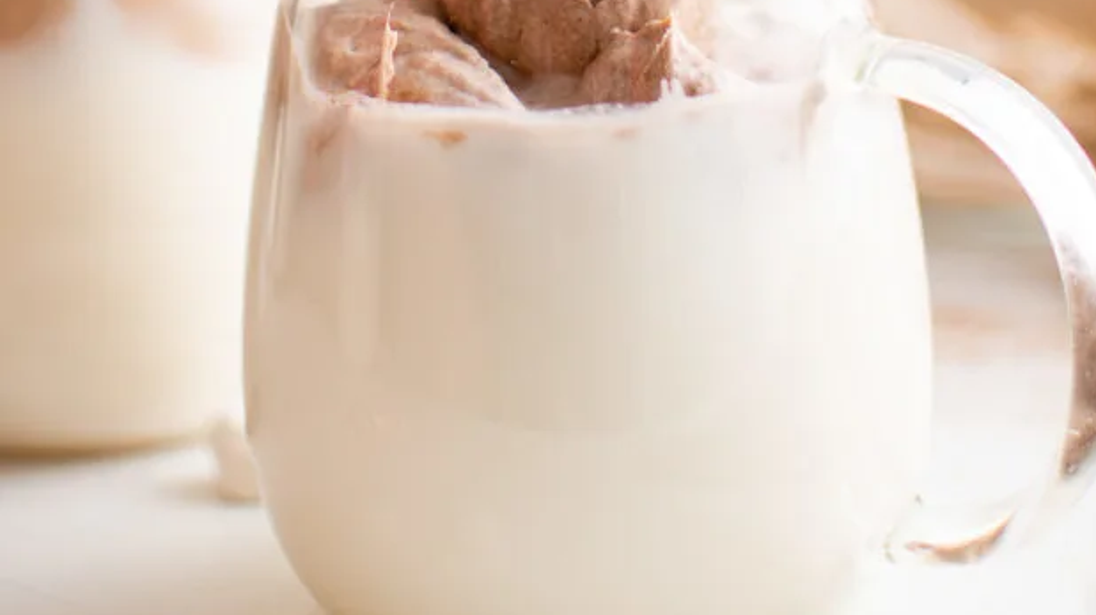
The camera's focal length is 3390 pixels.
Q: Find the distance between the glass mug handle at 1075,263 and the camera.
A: About 42.4cm.
